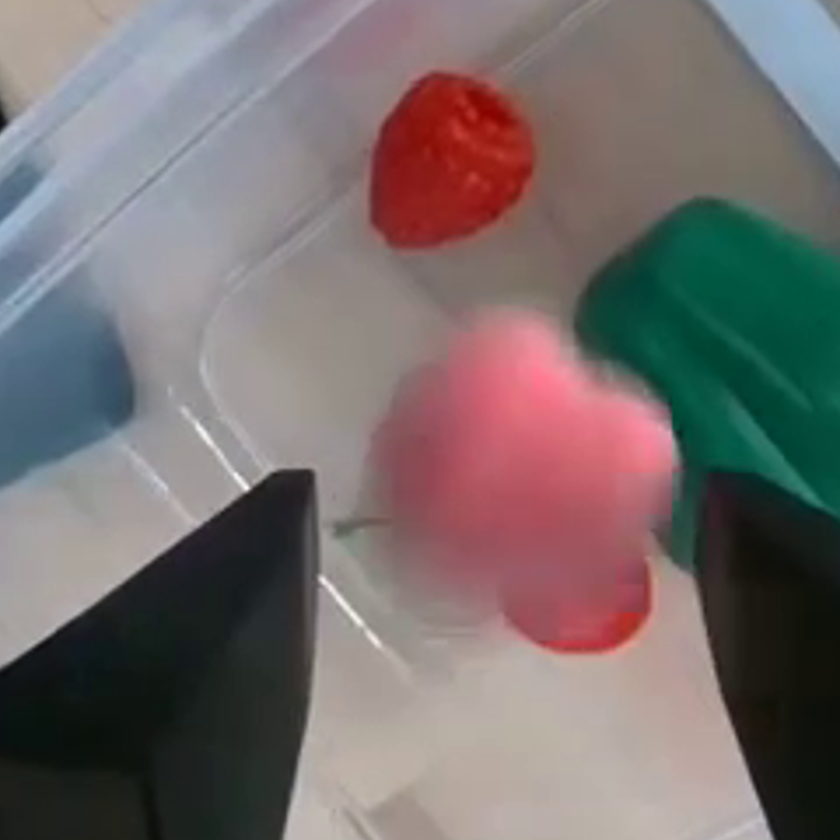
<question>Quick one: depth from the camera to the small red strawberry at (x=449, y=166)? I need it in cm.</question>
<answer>16</answer>
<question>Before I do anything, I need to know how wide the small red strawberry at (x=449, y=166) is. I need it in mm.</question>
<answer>24</answer>
